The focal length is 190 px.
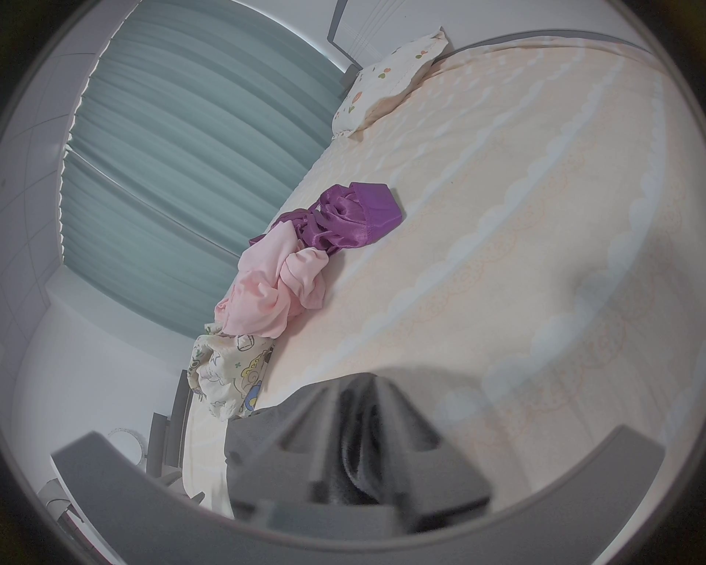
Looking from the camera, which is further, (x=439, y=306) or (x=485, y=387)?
(x=439, y=306)

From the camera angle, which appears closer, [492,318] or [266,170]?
[492,318]

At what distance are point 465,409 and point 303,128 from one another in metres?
1.60

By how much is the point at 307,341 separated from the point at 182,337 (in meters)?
2.92

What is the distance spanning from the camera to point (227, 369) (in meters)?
0.19

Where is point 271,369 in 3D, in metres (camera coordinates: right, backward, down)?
(-0.111, -0.238, 0.118)

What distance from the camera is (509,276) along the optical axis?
8.6cm

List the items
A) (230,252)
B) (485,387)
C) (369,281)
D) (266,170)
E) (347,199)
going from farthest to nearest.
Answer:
(230,252) → (266,170) → (347,199) → (369,281) → (485,387)

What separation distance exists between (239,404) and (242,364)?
74 mm

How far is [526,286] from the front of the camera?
7.7cm

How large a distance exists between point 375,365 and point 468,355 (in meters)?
0.06

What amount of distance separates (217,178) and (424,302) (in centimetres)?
168.3

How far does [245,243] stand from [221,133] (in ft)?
2.97

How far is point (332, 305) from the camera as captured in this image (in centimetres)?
19.9

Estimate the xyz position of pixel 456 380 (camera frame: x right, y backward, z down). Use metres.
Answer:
(0.053, -0.085, 0.050)

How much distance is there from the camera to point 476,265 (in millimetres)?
104

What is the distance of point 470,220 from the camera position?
0.12 meters

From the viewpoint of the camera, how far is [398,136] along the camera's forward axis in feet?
0.90

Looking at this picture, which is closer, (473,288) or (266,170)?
(473,288)

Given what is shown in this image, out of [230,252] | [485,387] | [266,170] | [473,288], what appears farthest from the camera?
[230,252]

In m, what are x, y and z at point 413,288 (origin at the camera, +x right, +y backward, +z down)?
(0.043, -0.134, 0.004)

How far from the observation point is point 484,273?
0.10 metres

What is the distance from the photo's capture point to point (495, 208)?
0.11m
